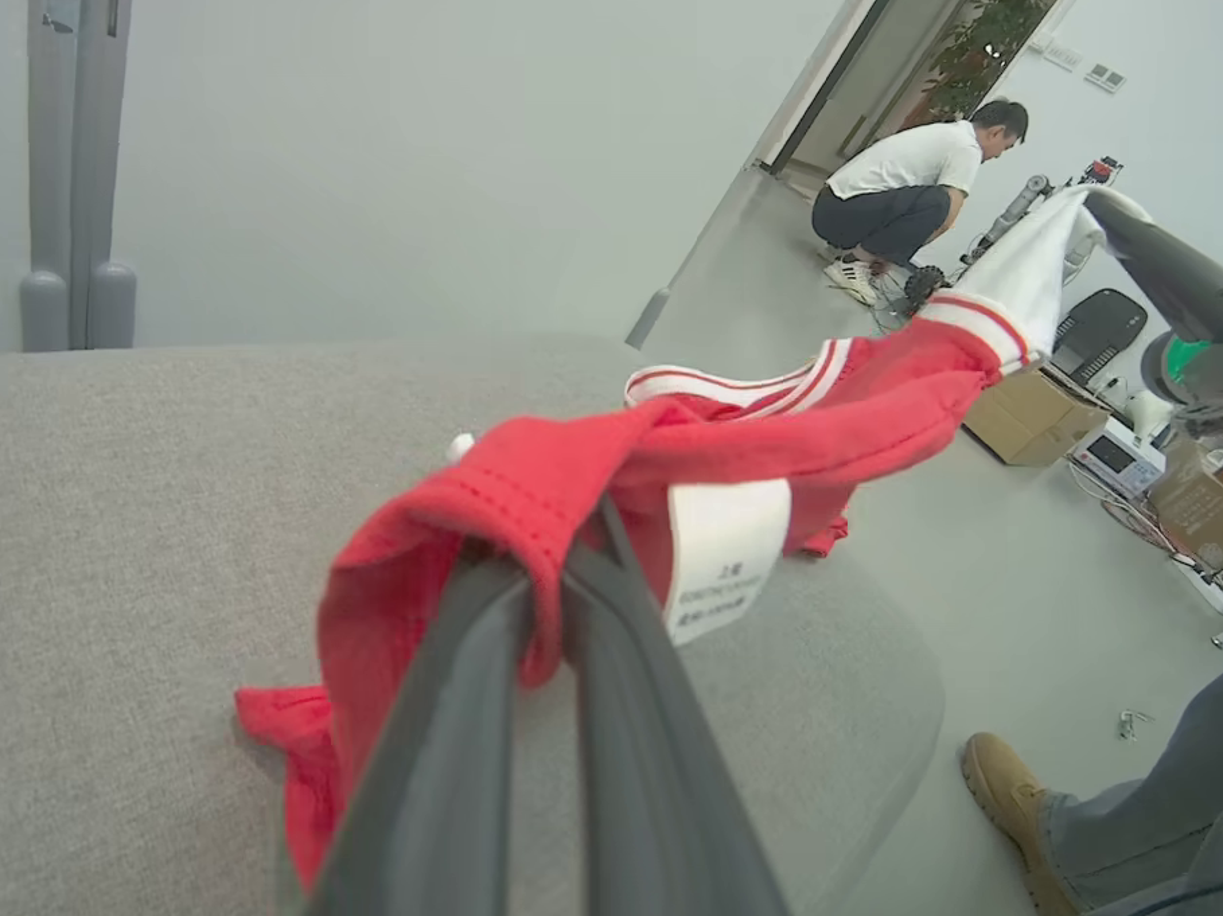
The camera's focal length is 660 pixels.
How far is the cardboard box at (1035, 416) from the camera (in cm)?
208.0
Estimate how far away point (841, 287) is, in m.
3.319
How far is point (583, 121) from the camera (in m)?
0.888
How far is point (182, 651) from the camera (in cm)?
28.8
